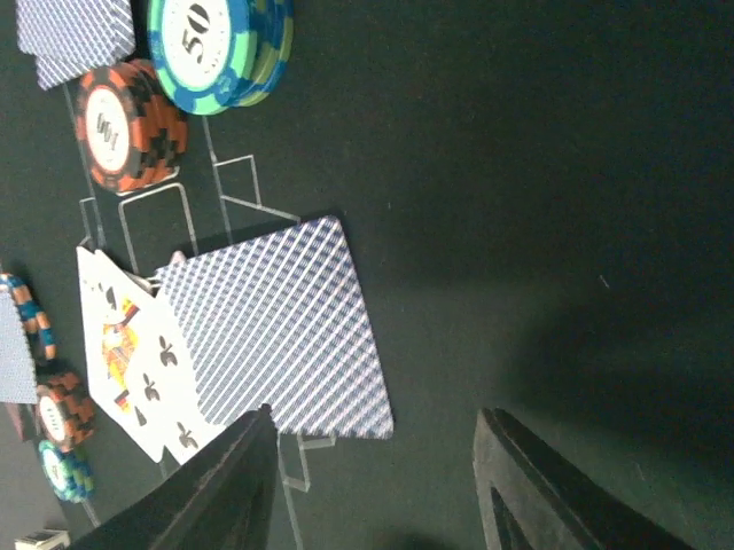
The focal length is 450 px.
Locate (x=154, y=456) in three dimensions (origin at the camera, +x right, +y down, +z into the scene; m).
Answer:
(-0.098, 0.085, 0.210)

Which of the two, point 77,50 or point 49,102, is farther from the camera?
point 49,102

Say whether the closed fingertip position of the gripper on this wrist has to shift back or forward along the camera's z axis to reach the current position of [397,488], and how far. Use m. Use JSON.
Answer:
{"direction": "forward", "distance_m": 0.031}

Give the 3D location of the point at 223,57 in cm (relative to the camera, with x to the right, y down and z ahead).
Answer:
(-3.4, -5.3, 10.8)

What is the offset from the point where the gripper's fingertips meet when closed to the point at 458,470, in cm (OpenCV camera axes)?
(2.2, 1.6, 1.8)

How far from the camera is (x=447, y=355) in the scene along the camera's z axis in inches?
4.28

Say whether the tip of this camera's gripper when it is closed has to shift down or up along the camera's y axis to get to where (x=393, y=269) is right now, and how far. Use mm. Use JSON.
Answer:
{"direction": "up", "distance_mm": 35}

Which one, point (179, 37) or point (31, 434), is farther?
point (31, 434)

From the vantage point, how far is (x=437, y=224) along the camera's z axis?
0.103 m

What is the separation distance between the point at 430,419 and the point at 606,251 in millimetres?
59

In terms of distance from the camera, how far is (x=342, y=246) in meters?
0.118

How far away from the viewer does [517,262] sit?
94 millimetres

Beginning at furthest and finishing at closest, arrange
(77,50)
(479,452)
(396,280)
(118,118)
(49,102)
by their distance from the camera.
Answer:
(49,102) → (77,50) → (118,118) → (396,280) → (479,452)

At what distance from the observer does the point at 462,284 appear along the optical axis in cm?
10.3

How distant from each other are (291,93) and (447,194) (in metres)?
0.052

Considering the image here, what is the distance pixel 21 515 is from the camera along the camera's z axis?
1.265 ft

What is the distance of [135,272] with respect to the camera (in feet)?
0.609

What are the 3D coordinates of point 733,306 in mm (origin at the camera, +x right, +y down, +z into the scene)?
(62, 5, 75)

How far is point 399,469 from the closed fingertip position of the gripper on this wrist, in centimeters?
3.7

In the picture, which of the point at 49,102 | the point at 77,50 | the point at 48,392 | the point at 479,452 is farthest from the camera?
the point at 48,392

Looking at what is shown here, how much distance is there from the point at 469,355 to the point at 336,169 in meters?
0.057

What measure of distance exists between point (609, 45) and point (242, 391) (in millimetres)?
139

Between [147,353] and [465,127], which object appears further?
[147,353]

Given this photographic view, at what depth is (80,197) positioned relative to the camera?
0.655 feet

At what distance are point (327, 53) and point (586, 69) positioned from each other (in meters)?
0.060

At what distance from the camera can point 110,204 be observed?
0.186 meters

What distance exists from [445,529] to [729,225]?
98 mm
